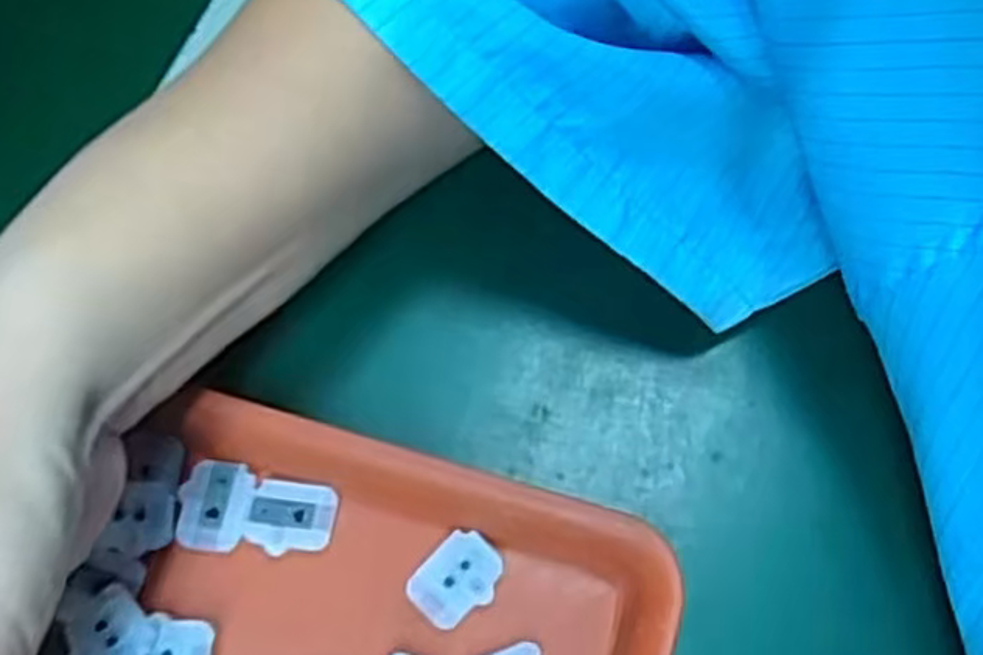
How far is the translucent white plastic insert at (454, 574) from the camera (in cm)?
24.6
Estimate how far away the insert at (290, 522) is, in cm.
25.2
